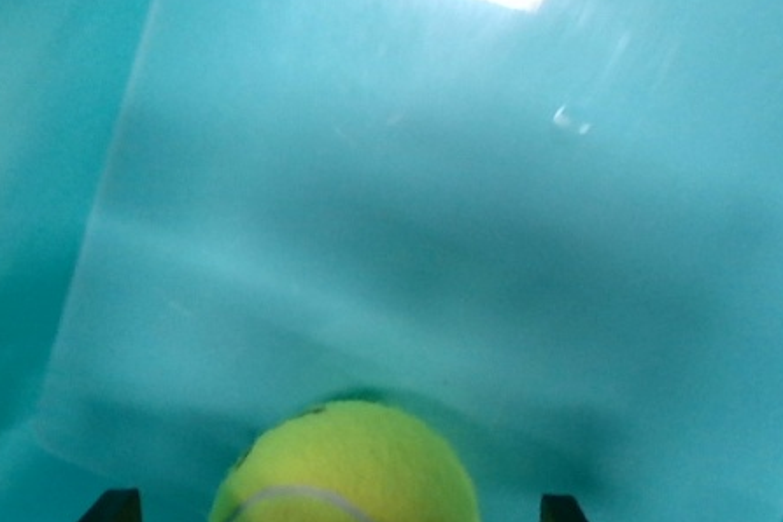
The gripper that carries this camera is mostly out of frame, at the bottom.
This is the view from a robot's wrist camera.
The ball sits 0.012 m from the gripper's fingertips.
